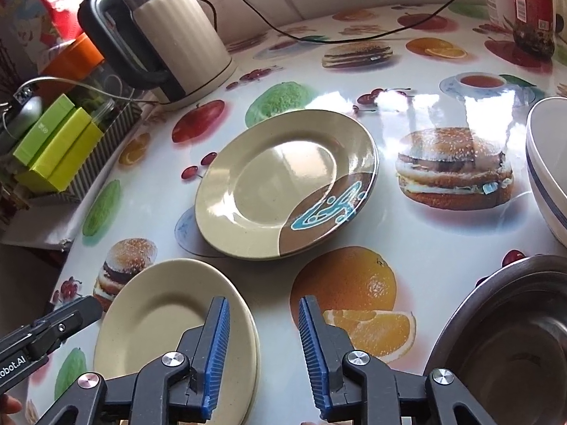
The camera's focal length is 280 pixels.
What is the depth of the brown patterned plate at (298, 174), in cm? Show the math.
Actual size ≈ 14.7 cm
Edges: (198, 227), (373, 140)
Size in the image = √((373 - 198)² + (227 - 140)²) = 195 px
Distance from the camera = focal length · actual size / size in the image = 280 · 14.7 / 195 = 21.1 cm
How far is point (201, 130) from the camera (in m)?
0.334
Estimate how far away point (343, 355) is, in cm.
7.8
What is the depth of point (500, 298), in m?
0.092
